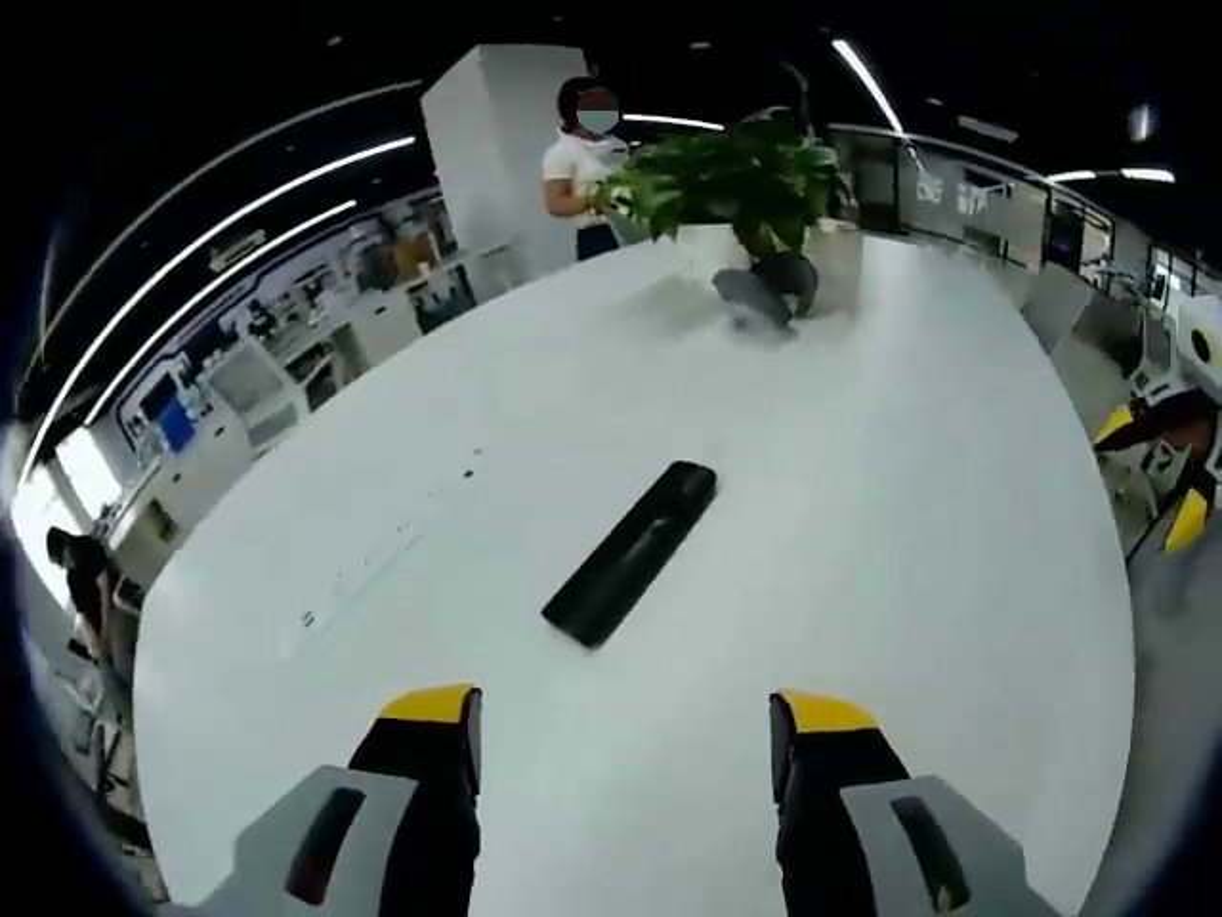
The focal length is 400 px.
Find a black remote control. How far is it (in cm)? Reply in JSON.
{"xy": [631, 551], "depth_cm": 24.7}
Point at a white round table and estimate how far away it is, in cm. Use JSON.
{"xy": [917, 478], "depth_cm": 25.6}
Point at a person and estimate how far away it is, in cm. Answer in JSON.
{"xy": [583, 163], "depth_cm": 100.4}
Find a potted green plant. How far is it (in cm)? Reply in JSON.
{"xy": [745, 182], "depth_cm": 40.3}
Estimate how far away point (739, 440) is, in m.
0.320
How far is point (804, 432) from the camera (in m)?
0.314
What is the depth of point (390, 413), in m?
0.497
